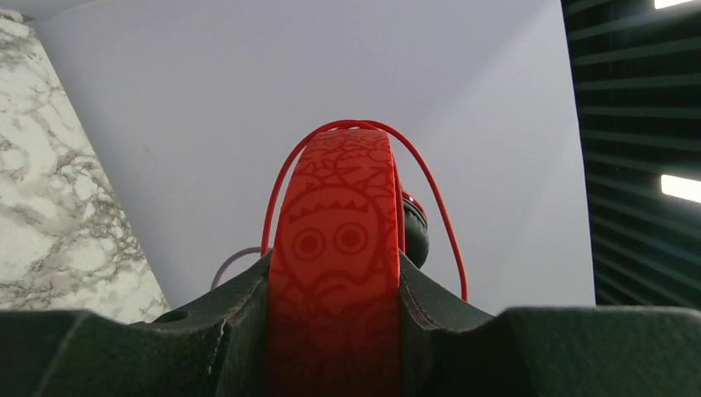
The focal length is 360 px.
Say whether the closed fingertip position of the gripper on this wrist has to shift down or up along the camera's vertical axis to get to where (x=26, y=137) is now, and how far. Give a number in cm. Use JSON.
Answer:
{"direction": "up", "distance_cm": 11.2}

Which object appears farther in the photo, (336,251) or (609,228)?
(609,228)

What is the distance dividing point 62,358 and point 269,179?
2.363 feet

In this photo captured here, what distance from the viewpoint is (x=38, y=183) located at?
1.657ft

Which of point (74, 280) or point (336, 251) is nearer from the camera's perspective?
point (336, 251)

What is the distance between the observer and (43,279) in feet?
1.53

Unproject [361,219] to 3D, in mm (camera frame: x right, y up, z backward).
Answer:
(2, -5, -103)

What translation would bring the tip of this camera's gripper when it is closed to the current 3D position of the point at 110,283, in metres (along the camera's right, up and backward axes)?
(-0.396, -0.115, -0.437)

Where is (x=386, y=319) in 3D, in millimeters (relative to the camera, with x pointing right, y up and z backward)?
(9, -31, -93)

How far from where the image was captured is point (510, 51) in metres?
0.70

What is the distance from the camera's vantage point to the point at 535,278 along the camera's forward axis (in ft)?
2.74

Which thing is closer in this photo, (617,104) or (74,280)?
(74,280)

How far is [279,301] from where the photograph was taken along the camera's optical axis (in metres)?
0.10

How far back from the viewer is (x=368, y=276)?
0.10 meters

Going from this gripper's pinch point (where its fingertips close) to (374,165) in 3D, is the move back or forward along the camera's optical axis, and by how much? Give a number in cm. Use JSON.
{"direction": "back", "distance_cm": 3.4}

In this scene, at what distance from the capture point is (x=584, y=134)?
7.433ft

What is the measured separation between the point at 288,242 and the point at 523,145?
0.76 meters

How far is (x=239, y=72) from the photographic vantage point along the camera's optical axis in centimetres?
68.0

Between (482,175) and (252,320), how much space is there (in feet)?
2.45

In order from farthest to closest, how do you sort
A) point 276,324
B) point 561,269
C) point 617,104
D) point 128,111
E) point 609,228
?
point 609,228
point 617,104
point 561,269
point 128,111
point 276,324

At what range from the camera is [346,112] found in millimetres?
712

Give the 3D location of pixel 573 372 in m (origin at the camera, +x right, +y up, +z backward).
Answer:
(0.019, -0.015, -0.031)

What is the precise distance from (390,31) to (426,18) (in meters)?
0.07

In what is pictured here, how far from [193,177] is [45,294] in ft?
1.05

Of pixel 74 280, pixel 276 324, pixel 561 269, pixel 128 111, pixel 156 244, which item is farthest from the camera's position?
pixel 561 269

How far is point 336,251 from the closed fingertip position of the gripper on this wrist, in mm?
50

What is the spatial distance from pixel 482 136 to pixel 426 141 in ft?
0.38
